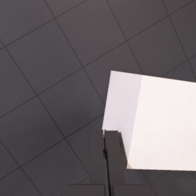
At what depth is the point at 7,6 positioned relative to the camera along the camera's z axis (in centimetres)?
15.0

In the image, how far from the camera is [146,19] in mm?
177

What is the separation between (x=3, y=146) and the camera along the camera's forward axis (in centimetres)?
16.5

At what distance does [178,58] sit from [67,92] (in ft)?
0.319

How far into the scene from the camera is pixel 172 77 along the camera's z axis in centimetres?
19.2

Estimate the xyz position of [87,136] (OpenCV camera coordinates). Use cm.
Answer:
(-0.8, 3.1, 18.1)

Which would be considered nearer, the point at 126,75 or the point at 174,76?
the point at 126,75

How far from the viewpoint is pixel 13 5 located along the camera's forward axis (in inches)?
5.93

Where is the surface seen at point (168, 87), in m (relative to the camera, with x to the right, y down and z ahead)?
(0.040, -0.006, 0.130)

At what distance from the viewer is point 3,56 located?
0.154m

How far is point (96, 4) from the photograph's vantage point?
0.542 feet

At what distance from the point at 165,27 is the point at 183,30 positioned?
0.017 m

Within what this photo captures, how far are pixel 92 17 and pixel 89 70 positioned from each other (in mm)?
39

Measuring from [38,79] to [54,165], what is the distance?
0.070 meters

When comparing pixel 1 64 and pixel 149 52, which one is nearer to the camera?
pixel 1 64

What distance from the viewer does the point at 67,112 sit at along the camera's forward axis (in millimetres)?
173

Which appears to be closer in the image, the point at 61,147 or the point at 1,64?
the point at 1,64
